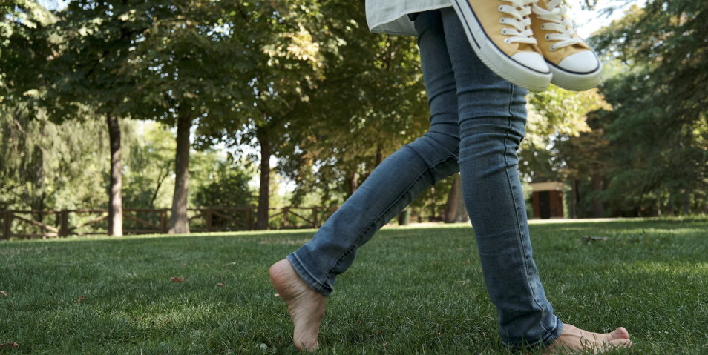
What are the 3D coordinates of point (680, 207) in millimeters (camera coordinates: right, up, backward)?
(12945, -1205, -19049)

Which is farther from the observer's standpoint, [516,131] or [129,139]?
[129,139]

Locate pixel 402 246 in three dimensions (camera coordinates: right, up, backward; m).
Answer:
(0.63, -0.90, -6.25)

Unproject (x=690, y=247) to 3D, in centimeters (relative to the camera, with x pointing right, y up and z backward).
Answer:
(327, -68, -467)

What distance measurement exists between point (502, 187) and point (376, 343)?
0.72m

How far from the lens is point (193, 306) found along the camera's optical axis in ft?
7.75

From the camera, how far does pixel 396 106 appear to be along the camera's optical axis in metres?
14.5

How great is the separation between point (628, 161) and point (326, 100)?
19931mm

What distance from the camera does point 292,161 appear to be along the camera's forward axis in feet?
78.1

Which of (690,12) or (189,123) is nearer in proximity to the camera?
(690,12)

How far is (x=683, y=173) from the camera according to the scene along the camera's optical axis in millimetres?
11973

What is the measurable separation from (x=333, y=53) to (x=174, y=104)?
15.7 feet

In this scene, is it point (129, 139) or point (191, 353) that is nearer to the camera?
point (191, 353)

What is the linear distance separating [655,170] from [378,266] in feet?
37.0

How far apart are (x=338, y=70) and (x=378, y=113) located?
6.73 ft

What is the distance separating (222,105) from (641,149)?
11.7 meters

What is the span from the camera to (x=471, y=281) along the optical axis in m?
3.03

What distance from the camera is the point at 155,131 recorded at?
115ft

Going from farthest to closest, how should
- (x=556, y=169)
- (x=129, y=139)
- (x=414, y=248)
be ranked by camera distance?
(x=556, y=169), (x=129, y=139), (x=414, y=248)

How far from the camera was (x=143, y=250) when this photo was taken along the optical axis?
5761 millimetres

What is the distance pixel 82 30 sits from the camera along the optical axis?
464 inches

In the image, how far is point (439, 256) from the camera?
4.77 meters

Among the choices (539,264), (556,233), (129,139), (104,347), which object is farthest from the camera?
(129,139)
